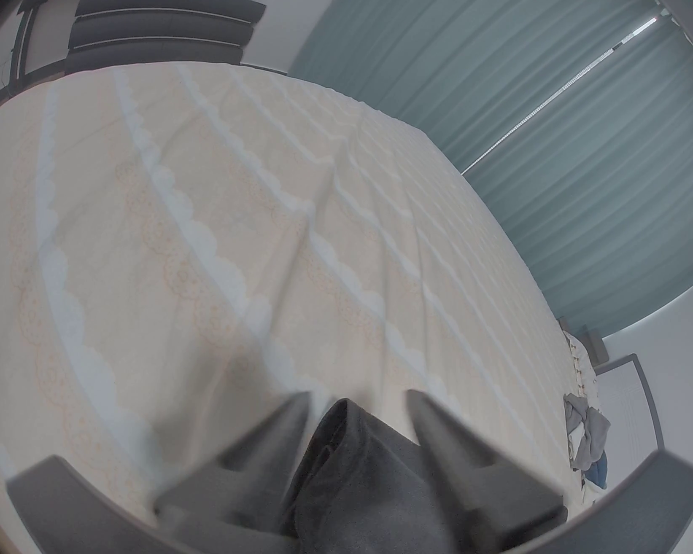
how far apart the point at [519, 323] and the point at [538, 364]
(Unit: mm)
110 mm
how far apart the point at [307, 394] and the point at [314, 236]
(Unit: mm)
102 mm
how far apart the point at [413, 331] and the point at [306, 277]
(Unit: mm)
97 mm
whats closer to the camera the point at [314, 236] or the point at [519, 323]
The point at [314, 236]
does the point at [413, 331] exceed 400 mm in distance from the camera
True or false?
False
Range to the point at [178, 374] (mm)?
72 mm
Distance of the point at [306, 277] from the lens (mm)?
133 mm
